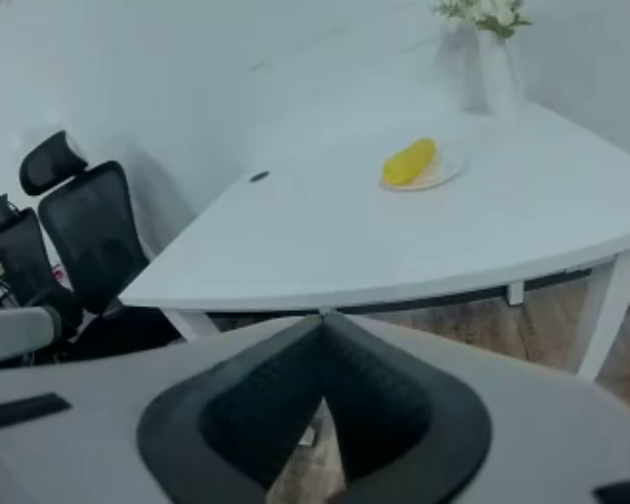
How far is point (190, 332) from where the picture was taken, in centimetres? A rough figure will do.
roughly 61 cm
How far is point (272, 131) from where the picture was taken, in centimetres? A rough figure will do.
roughly 85 cm
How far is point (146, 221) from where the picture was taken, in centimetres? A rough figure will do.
roughly 129 cm
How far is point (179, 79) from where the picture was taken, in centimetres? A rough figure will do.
roughly 80 cm
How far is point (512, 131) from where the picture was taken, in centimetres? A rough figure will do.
roughly 48 cm
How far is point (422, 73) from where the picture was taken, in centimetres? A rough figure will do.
roughly 63 cm
